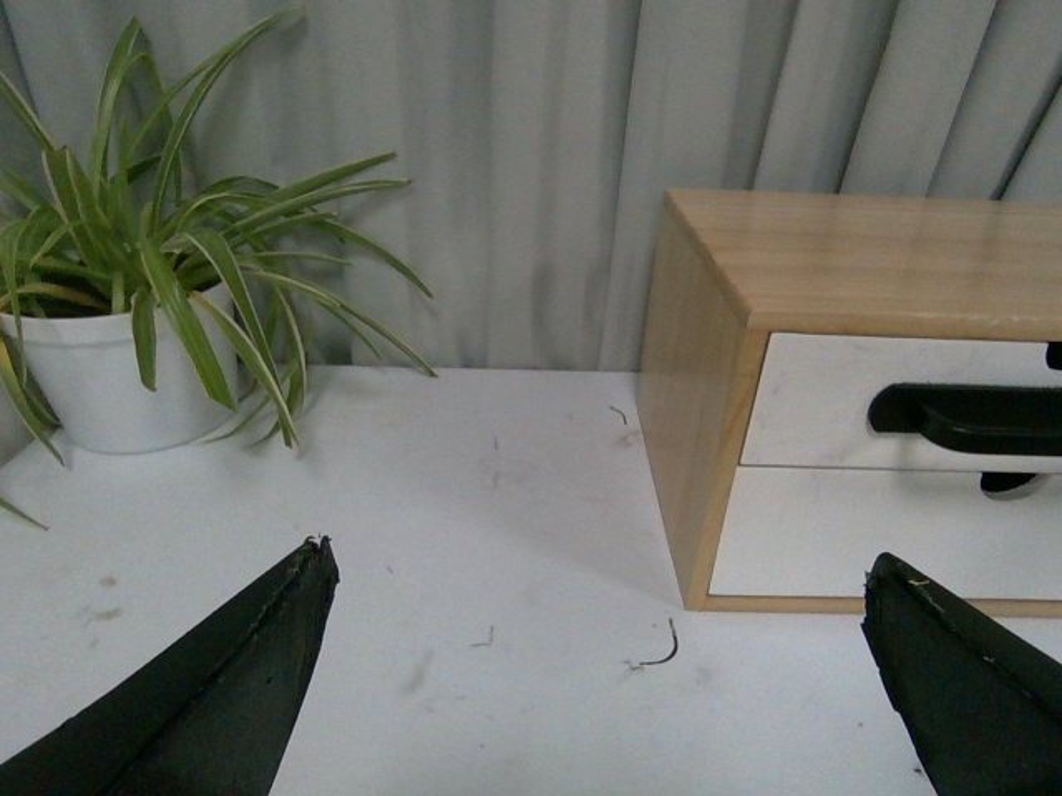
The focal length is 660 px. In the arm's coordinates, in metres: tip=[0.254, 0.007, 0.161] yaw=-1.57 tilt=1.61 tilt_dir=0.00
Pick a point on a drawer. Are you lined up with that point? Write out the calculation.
Drawer: at (813, 400)
Going straight down, the gripper lands: below the image
Error right in the image: about 0.142 m
Error up in the image: about 0.223 m
Image right, in the arm's axes = (cos(yaw), sin(yaw)) = (cos(-1.57), sin(-1.57)) = (0.001, -1.000)
Image up, in the arm's axes = (-sin(yaw), cos(yaw)) = (1.000, 0.001)
Move = error right * image right + error up * image up = 0.142 * (0.001, -1.000) + 0.223 * (1.000, 0.001) = (0.223, -0.142) m
Goal = tip + move = (0.254, 0.007) + (0.223, -0.142) = (0.477, -0.135) m
Distance to move = sqrt(0.223^2 + (-0.142)^2) = 0.264 m
Lined up (within 0.02 m)? 0.264 >= 0.02, so no
